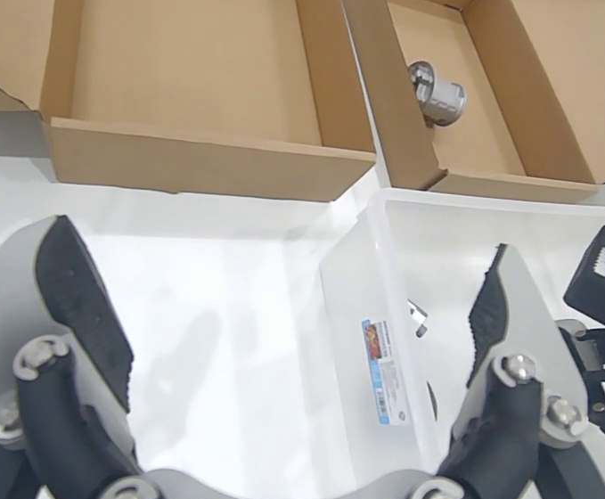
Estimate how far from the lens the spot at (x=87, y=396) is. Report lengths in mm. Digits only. 80
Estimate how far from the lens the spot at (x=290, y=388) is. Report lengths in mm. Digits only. 289
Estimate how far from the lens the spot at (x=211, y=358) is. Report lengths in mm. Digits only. 273
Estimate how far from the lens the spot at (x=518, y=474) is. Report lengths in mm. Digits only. 72
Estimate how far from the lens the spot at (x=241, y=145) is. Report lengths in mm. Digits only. 258
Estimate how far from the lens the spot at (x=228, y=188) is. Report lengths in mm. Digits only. 308
